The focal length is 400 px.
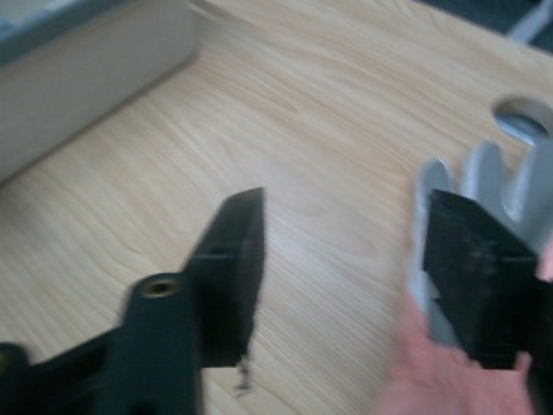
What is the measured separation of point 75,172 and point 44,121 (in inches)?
1.52

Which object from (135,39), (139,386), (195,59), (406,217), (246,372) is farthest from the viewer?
(195,59)

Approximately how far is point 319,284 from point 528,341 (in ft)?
0.52

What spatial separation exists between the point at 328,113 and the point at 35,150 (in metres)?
0.21

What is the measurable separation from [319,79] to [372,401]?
240 mm

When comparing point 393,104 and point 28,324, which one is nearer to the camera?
point 28,324

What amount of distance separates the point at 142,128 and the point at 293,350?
200 millimetres

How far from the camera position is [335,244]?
0.790 feet

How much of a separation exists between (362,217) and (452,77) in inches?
6.21

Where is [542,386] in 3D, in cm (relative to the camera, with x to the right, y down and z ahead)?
(4.5, 3.0, 6.3)

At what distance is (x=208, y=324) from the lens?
3.00 inches

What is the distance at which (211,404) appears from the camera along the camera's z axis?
0.20m

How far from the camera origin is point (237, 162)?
0.28 metres

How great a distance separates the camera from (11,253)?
0.842 ft

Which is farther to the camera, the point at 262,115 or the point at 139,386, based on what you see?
the point at 262,115

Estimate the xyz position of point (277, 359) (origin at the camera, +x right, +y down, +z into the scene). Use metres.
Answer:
(0.001, 0.079, 0.208)

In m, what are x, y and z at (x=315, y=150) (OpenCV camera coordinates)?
(0.028, -0.041, 0.283)

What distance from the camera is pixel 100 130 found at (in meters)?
0.31

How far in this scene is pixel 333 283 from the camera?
0.746ft

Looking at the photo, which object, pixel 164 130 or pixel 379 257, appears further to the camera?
pixel 164 130

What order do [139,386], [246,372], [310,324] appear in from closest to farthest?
1. [139,386]
2. [246,372]
3. [310,324]

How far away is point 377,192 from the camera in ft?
0.85

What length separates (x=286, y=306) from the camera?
0.22 metres
